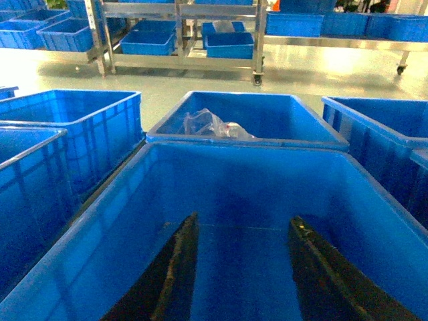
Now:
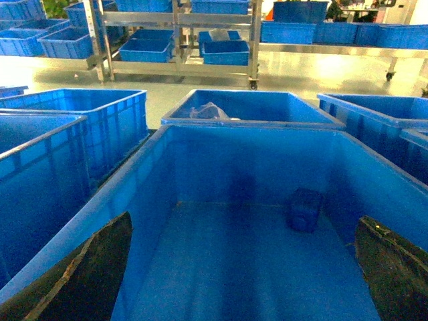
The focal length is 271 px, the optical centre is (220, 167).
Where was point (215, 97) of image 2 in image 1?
[212, 100]
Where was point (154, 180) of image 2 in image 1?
[131, 212]
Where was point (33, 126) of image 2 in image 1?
[10, 140]
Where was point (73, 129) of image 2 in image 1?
[50, 146]
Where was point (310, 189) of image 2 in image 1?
[308, 214]
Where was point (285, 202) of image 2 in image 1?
[281, 227]
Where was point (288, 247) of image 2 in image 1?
[281, 284]
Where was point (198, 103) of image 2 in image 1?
[194, 106]
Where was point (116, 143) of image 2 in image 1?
[105, 152]
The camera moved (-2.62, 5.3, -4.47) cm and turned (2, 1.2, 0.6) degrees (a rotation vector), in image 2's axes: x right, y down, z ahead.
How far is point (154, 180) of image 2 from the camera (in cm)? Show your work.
Same point in image 1: (131, 212)
Lens distortion: small
Without the rotation = (131, 212) rotated by (-2, -1.2, -0.6) degrees = (125, 223)
Parallax in y = 223 - 180 = 43 px
Pixels from centre = 223 - 167 = 56 px
Depth = (focal length * move down - pixels from centre * move ahead) / parallax = (271 * 5.3 - 56 * (-4.47)) / 43 = (1436.3 - (-250.32)) / 43 = 1686.62 / 43 = 39.2 cm
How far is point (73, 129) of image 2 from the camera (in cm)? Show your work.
Same point in image 1: (50, 146)
Lens distortion: small
Without the rotation = (50, 146) rotated by (-2, -1.2, -0.6) degrees = (42, 157)
Parallax in x = 42 - 73 = -31 px
Pixels from centre = 42 - 220 = -178 px
Depth = (focal length * move right - pixels from centre * move ahead) / parallax = (271 * (-2.62) - (-178) * (-4.47)) / (-31) = (-710.02 - 795.66) / (-31) = -1505.68 / (-31) = 48.6 cm
